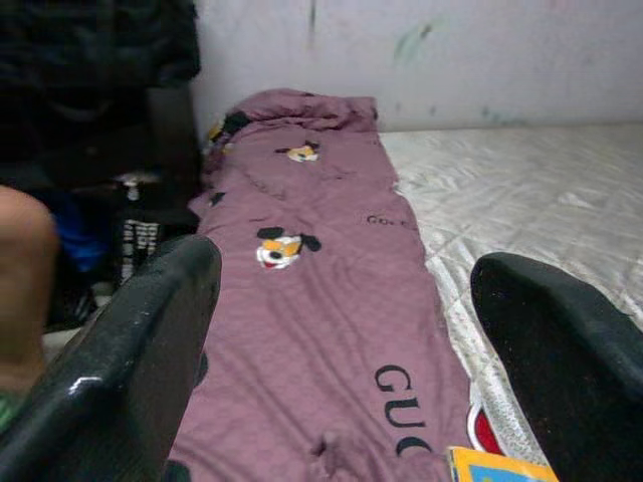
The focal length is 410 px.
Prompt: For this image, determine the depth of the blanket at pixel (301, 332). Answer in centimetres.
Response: It's 58.7 centimetres away.

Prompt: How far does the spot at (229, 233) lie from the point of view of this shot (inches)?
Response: Maybe 32.6 inches.

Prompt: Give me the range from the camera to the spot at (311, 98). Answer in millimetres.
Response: Roughly 1284 millimetres.

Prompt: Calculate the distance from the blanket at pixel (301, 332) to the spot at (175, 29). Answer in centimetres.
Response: Around 74.0 centimetres, point to point.

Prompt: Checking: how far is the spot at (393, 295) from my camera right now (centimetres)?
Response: Its depth is about 63.7 centimetres.

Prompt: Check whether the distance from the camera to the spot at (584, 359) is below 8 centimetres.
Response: yep

